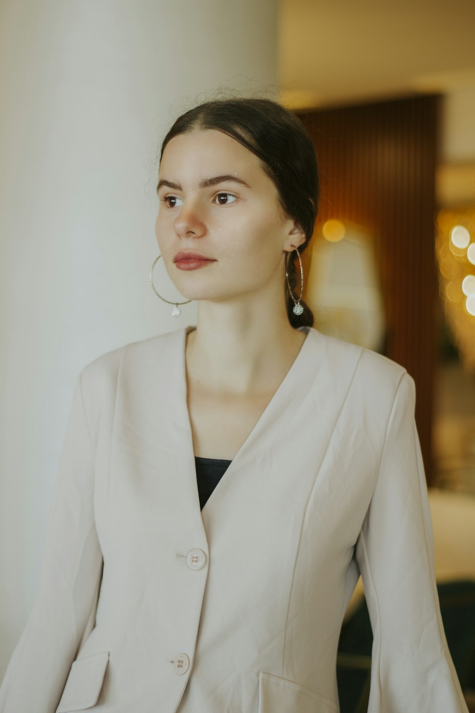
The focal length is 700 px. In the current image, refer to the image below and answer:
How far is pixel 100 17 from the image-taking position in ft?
5.87

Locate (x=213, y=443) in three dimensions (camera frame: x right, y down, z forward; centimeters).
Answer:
(-5, 18, 142)

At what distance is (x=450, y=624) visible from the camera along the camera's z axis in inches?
101

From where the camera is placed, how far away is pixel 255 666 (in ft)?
4.18

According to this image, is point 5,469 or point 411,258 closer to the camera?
point 5,469

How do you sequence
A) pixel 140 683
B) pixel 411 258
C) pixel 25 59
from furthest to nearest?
pixel 411 258 → pixel 25 59 → pixel 140 683

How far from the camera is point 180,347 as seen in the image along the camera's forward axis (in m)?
1.55

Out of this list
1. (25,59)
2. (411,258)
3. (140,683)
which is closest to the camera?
(140,683)

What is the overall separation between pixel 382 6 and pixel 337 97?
6.14 feet

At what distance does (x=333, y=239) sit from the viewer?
6143mm

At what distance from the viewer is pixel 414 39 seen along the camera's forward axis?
4562 millimetres

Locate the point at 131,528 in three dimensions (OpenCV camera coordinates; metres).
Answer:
(-0.20, 0.33, 1.34)

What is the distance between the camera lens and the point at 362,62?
197 inches

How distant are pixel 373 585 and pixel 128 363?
69 centimetres

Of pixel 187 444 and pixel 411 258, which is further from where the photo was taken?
pixel 411 258

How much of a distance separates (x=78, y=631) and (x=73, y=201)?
104 centimetres

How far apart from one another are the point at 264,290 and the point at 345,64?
4183 millimetres

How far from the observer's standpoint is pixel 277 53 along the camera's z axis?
2.12m

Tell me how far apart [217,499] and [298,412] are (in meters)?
0.24

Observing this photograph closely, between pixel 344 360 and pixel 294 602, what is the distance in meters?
0.50

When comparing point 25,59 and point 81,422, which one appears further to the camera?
point 25,59

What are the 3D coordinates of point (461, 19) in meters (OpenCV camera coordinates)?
(1.36, -2.04, 4.23)

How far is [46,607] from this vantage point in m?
1.42
